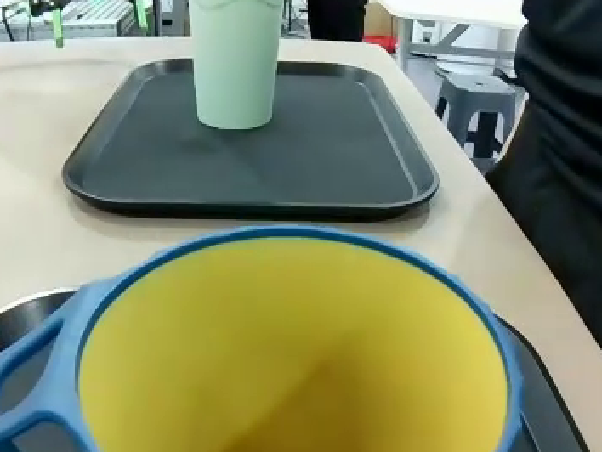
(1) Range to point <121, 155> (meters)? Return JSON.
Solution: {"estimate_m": 0.460}
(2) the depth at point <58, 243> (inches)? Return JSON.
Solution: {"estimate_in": 14.0}
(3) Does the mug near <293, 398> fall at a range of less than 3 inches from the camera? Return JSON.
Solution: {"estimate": false}
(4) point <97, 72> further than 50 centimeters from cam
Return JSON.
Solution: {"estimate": true}
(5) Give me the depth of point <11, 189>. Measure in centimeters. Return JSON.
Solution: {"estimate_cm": 41.5}
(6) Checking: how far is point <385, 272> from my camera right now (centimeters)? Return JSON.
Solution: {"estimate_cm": 12.4}
